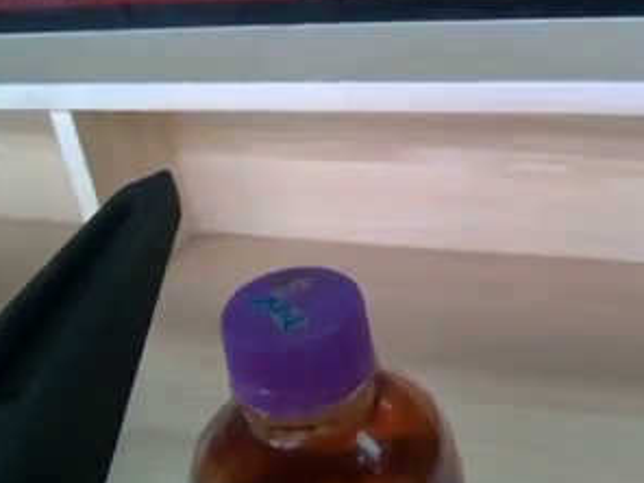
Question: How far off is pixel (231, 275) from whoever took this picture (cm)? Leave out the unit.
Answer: 55.7

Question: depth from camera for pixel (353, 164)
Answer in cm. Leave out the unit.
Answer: 52.1

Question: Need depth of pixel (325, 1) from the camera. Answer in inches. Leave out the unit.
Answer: 80.7

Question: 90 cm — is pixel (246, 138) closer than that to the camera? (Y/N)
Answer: Y

